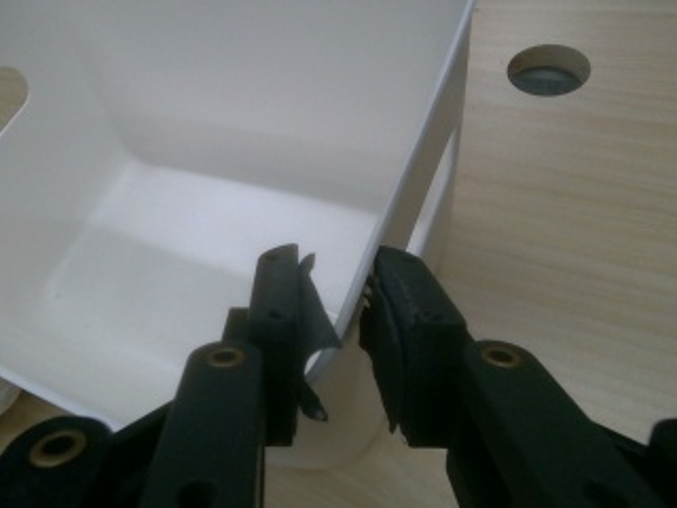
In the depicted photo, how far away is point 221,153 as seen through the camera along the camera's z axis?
297 mm

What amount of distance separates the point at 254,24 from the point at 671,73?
0.828 feet

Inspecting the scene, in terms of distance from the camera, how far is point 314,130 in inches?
10.45

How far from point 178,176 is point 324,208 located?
0.357ft

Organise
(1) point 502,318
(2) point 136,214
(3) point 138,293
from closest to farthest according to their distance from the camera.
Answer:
(1) point 502,318 → (3) point 138,293 → (2) point 136,214

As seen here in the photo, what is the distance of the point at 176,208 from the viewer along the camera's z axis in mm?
298

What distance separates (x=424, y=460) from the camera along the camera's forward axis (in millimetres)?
212

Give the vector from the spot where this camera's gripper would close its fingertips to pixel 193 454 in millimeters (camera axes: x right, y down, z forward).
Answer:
(-14, 16, -62)

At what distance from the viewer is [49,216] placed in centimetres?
28.0

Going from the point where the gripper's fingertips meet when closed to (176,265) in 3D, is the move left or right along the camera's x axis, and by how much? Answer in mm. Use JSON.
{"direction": "left", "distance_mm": 98}

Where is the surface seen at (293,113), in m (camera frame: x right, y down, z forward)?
(-0.026, -0.081, 0.262)

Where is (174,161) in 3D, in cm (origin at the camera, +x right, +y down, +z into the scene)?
(-11.4, -6.4, 31.1)

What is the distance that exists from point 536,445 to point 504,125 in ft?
0.910

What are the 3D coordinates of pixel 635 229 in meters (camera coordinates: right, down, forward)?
(0.153, -0.013, 0.253)

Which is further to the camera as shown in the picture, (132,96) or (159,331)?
(132,96)

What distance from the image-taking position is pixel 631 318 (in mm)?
231

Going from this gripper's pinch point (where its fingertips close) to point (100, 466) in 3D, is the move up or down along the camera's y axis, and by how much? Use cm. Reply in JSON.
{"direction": "down", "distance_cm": 1.9}

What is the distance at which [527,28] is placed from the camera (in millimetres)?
338

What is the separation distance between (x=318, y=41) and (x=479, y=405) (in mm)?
208

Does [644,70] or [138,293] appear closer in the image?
[138,293]

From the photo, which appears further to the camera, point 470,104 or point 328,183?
point 470,104

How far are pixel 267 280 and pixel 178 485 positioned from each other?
4.6 cm

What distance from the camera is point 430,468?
21.0cm

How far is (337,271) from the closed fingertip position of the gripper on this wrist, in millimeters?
149

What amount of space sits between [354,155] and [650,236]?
15.8 centimetres

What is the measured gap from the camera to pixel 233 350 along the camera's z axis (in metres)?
0.070

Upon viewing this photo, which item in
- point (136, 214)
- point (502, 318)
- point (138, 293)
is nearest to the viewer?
point (502, 318)
